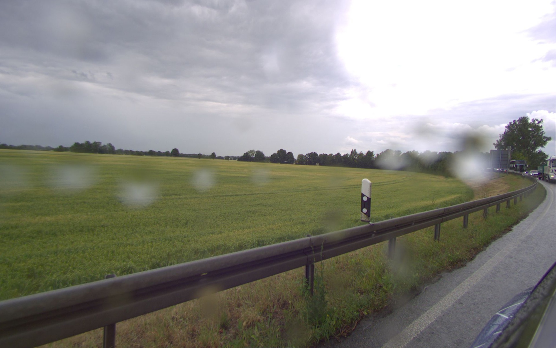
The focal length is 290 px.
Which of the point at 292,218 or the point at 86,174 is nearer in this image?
the point at 292,218

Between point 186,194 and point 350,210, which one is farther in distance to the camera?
point 186,194

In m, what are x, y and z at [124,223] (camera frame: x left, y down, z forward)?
(5.99, 2.03, 11.52)

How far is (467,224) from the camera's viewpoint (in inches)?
287

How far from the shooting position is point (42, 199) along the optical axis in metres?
16.5

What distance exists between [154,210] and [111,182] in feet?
57.4

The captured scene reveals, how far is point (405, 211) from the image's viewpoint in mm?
16629

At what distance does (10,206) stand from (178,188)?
512 inches

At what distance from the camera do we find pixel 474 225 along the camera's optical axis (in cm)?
712

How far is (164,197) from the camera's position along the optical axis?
19.5m

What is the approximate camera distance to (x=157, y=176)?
38460 mm

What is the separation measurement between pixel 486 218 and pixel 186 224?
10.9 metres

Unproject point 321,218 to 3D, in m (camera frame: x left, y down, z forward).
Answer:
(-2.30, 2.26, 14.03)

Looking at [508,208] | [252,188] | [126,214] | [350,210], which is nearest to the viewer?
[508,208]

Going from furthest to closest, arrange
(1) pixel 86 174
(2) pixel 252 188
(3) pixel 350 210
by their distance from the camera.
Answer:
(1) pixel 86 174
(2) pixel 252 188
(3) pixel 350 210

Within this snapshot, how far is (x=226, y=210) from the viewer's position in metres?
15.7

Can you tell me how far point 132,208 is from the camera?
49.7 feet

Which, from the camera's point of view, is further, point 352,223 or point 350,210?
point 350,210

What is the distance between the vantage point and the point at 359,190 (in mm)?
34475

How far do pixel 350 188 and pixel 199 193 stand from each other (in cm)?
1923

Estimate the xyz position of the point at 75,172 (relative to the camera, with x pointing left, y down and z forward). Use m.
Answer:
(26.34, 0.23, 38.14)

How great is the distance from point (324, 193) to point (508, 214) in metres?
18.8

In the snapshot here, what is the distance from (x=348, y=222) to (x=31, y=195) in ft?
63.0
